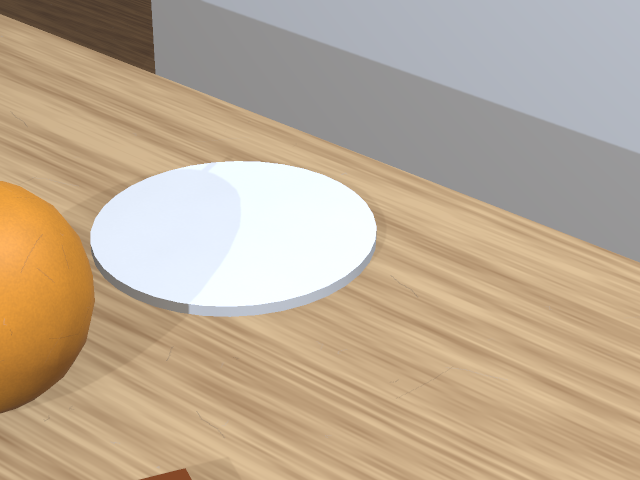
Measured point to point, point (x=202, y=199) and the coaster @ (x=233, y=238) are 3.1 cm apart.
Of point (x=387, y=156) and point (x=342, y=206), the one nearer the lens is point (x=342, y=206).
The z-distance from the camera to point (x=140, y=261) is 62.9 cm.
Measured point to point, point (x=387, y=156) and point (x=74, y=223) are 53.3 cm apart.
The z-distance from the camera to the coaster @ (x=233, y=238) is 64.2 cm.
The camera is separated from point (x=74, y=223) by 66.0 cm.
